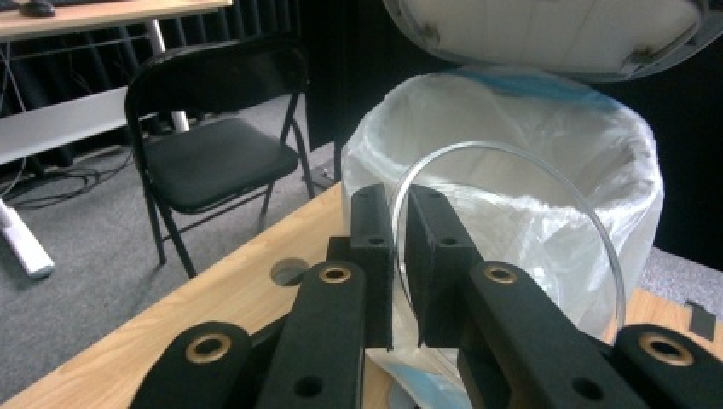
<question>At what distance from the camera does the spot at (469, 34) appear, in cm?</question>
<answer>28.8 cm</answer>
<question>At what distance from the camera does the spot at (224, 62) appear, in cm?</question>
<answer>71.0 cm</answer>
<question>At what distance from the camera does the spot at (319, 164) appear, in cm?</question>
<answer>170.8 cm</answer>
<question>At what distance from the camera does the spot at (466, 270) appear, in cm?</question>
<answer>7.9 cm</answer>
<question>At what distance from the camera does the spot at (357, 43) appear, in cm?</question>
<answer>119.9 cm</answer>
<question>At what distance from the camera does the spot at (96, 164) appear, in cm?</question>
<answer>170.7 cm</answer>
